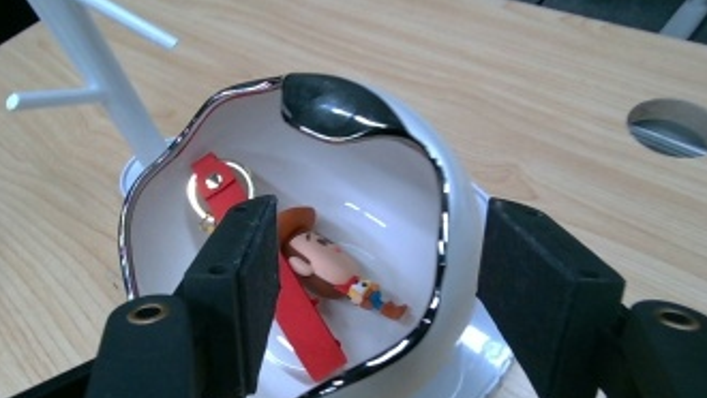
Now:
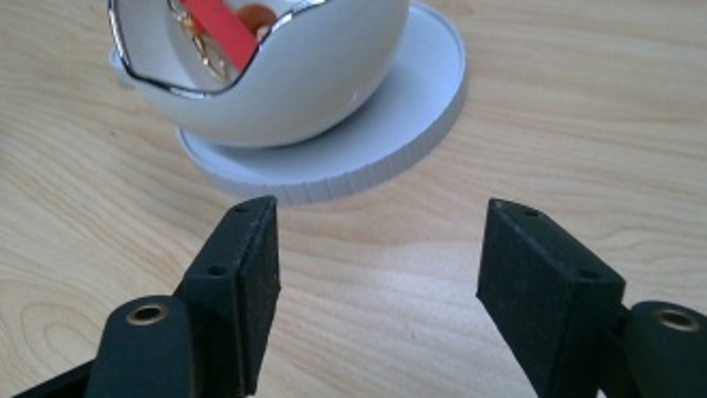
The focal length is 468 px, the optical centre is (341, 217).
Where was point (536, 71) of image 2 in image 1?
hidden
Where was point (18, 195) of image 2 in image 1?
[2, 353]
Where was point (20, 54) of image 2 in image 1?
[24, 131]
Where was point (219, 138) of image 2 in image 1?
out of view
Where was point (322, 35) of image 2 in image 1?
[376, 387]
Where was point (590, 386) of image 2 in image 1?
on the gripper
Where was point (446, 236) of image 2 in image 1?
out of view
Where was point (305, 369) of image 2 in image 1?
out of view
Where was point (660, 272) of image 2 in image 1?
out of view
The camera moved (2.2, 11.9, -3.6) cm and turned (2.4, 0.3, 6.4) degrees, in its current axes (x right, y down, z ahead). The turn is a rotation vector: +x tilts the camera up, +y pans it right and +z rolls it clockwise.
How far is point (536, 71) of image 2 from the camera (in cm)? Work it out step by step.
In image 1: hidden, so can't triangulate
Depth by eye ~ 24.9 cm
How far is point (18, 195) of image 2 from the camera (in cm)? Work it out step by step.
In image 1: (2, 353)
Lens distortion: small
Corrected for the turn = (2, 353) rotated by (-2.4, -0.3, -6.4) degrees = (12, 413)
Disparity in y = 413 - 195 = 218 px
Pixels from centre = 413 - 217 = 196 px
Depth = (focal length * move down - pixels from centre * move ahead) / disparity = (468 * 11.9 - 196 * (-3.6)) / 218 = (5569.2 - (-705.6)) / 218 = 6274.8 / 218 = 28.8 cm
